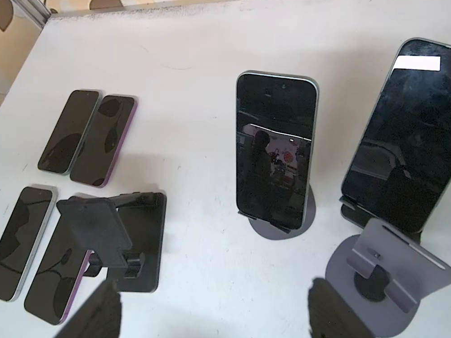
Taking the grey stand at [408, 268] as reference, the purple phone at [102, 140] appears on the left side in the photo.
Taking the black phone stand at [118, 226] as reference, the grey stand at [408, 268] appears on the right side in the photo.
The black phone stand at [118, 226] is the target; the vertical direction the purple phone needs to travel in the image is down.
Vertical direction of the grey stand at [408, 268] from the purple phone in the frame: down
